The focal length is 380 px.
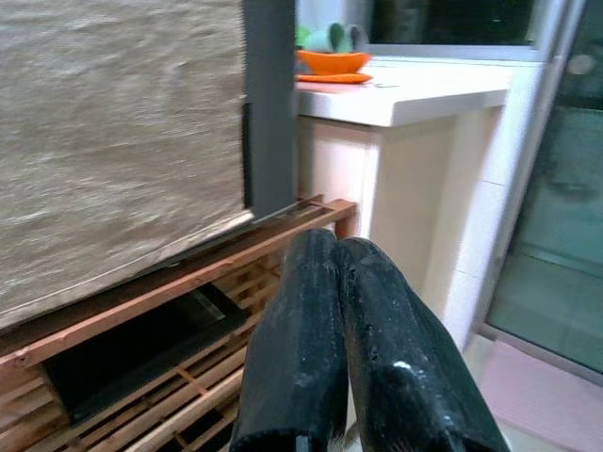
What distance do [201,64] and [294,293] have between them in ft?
1.109

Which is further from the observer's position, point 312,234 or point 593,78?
point 593,78

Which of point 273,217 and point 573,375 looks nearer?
point 273,217

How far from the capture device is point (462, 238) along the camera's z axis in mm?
1022

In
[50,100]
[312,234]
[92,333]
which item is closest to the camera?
[312,234]

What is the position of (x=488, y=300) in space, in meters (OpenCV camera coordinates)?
(0.591, 0.251, 1.198)

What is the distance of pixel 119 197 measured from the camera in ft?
1.083

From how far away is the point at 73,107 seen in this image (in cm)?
28.4

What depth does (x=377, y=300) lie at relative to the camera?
6.7 cm

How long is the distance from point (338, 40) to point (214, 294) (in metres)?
0.634

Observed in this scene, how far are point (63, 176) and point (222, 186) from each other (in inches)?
6.20

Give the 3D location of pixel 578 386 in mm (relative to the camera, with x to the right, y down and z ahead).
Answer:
(765, 455, 1046)

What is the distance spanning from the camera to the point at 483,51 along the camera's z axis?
0.925 m

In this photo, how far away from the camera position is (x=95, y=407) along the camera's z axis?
1.453 feet

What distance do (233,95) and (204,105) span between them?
0.121ft

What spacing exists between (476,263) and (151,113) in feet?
3.056

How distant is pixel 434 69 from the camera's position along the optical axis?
981mm

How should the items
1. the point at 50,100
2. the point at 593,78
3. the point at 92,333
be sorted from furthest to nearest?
the point at 593,78 → the point at 92,333 → the point at 50,100

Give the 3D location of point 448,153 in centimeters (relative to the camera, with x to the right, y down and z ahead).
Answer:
(30.7, -14.3, 79.5)

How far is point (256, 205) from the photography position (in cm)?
47.2

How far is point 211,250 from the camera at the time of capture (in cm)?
45.1

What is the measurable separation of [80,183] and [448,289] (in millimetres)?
1006

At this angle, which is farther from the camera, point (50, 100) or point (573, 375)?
point (573, 375)
